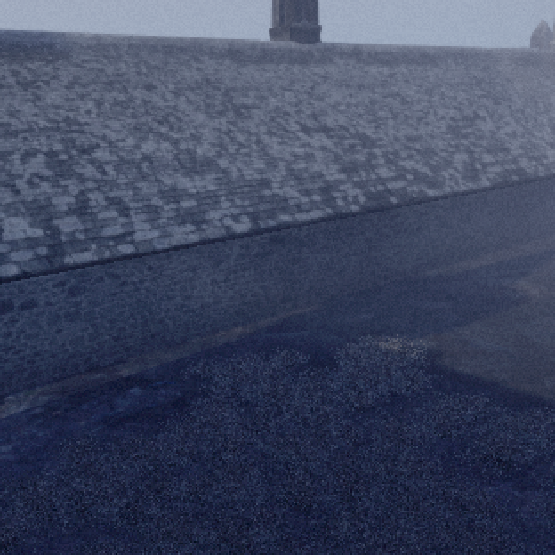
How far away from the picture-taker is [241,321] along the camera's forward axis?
57.3 feet

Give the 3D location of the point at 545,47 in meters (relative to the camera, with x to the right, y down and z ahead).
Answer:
(23.65, -20.60, 56.55)

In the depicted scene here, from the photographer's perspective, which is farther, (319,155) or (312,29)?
(312,29)

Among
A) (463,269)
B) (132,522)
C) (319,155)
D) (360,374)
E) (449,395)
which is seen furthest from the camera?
(463,269)

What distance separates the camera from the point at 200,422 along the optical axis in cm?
1096

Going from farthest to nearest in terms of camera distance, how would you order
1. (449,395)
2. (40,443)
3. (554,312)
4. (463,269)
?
(463,269) → (554,312) → (449,395) → (40,443)

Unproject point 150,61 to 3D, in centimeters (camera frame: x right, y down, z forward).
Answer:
(-456, -755, 2008)

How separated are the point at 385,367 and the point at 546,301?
8.19 m

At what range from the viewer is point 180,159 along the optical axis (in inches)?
686

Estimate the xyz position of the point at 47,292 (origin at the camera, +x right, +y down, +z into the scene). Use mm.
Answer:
(-5631, 371, 13235)

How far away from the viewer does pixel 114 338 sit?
14.7 metres

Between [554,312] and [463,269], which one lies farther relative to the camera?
[463,269]

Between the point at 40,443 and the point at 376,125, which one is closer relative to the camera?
the point at 40,443

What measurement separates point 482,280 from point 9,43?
1791cm

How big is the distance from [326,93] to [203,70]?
5.45 m

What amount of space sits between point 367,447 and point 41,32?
16.4 m

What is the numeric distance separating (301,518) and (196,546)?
178cm

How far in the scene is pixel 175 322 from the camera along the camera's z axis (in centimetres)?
1585

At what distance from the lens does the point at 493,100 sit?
99.6 ft

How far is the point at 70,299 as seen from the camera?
44.8 feet

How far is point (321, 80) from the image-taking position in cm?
2459

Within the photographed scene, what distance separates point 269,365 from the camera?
13626 millimetres

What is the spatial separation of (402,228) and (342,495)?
14285 mm
